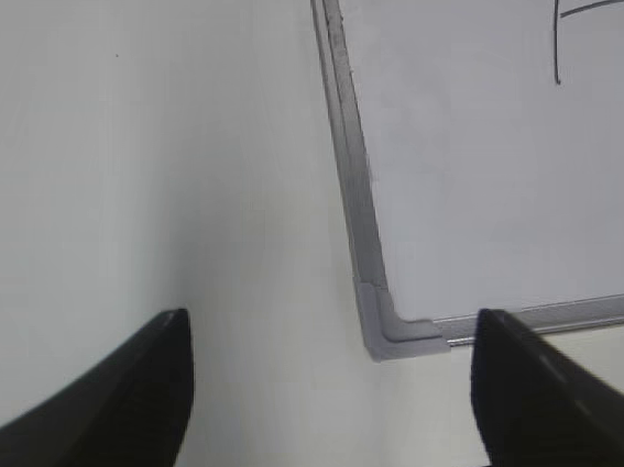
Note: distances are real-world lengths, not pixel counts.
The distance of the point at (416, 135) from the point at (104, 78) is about 22 cm.
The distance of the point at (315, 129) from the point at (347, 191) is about 5 cm.
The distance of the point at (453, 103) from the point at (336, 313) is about 16 cm.
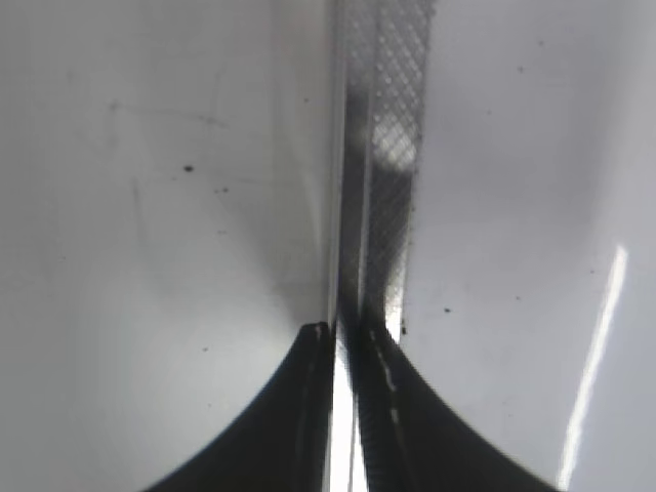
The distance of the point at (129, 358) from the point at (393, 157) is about 8 cm.
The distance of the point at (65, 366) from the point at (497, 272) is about 10 cm.
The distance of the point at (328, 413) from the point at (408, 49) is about 8 cm.
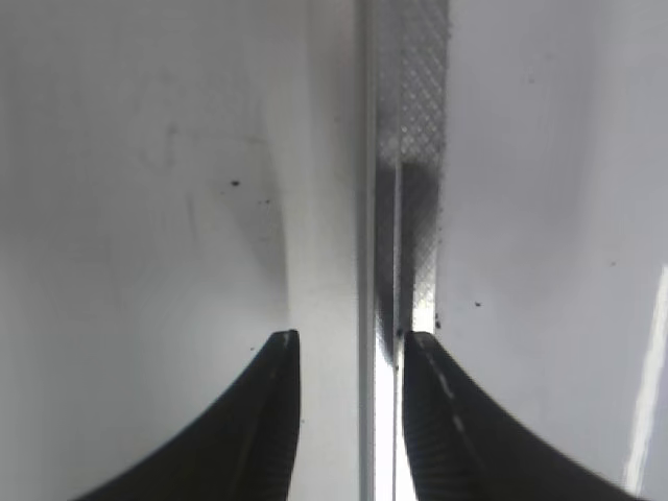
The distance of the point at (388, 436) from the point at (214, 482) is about 8 cm.
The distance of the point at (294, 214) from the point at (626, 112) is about 8 cm.
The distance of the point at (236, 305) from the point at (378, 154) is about 5 cm.
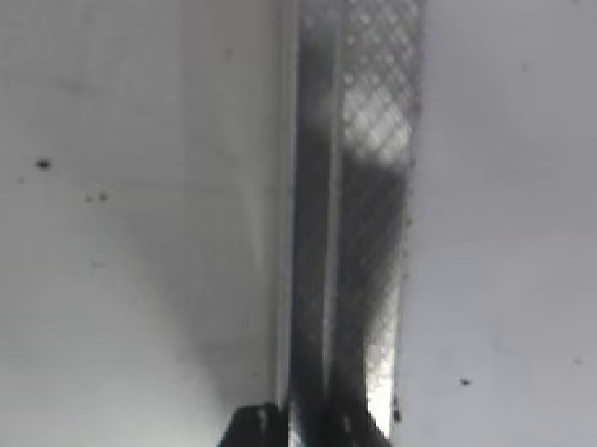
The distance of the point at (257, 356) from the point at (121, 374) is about 2 cm.
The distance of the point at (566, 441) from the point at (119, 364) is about 7 cm.
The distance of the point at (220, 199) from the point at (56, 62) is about 3 cm.
